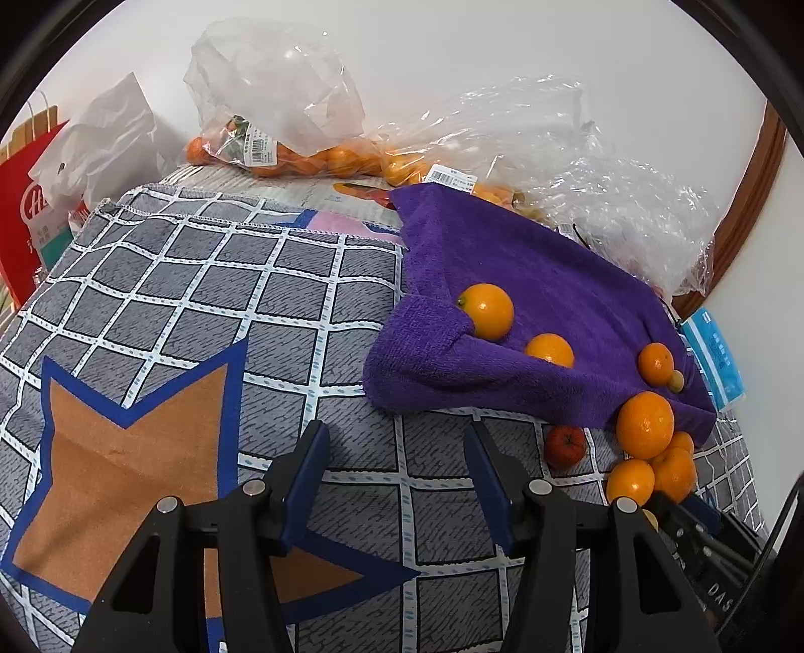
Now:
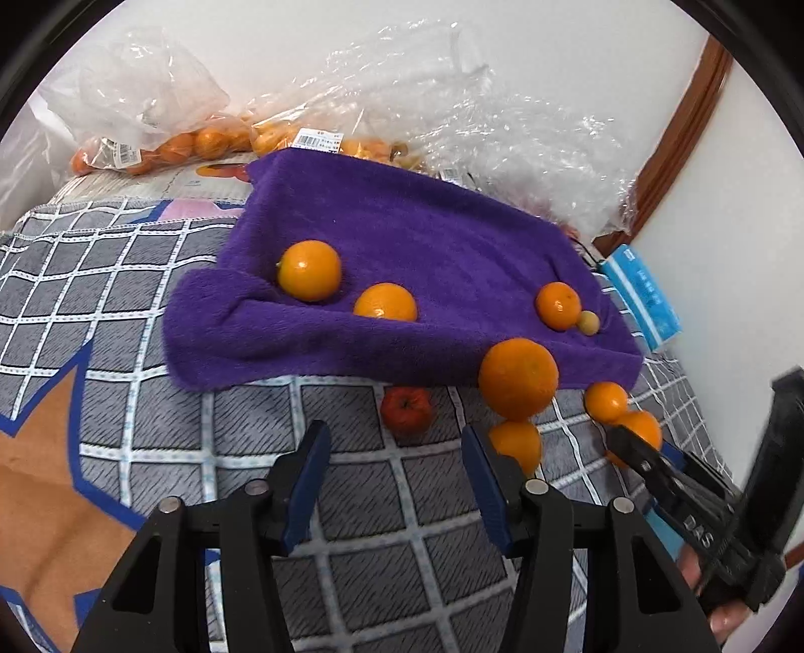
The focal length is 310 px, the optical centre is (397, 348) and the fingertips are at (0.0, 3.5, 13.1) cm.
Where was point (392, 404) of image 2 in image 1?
[558, 441]
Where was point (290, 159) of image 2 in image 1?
[440, 197]
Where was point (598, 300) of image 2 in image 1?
[684, 361]
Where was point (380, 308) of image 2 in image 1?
[550, 355]
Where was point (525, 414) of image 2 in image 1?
[650, 458]
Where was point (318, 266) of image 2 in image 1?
[497, 310]
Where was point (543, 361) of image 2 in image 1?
[667, 414]
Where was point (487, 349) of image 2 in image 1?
[626, 399]
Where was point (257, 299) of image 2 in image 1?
[471, 334]
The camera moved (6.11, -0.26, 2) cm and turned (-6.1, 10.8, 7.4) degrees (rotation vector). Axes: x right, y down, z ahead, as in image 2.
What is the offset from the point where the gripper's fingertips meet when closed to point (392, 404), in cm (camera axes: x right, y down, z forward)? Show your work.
In image 1: (558, 441)
Lens distortion: too large to triangulate
Estimated depth ≈ 13.3 cm
Right of the camera = (x - centre x) * depth / focal length = (392 - 397) * 13.3 / 310 = -0.2 cm
Down from the camera = (y - centre y) * depth / focal length = (404 - 348) * 13.3 / 310 = 2.4 cm
Offset = (right, down, depth) - fingertips = (-0.2, 2.4, 13.3) - (0.0, 3.5, 13.1) = (-0.2, -1.1, 0.2) cm
If I closed now, would that point be between the fingertips? maybe
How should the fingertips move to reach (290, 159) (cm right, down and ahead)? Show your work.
In image 1: (440, 197)
Lens distortion: too large to triangulate
Estimated depth ≈ 20.8 cm
Right of the camera ≈ -8.8 cm
Down from the camera ≈ -15.5 cm
Offset = (right, down, depth) - fingertips = (-8.8, -15.5, 20.8) - (0.0, 3.5, 13.1) = (-8.8, -19.0, 7.7) cm
If I closed now, would that point be between the fingertips? no
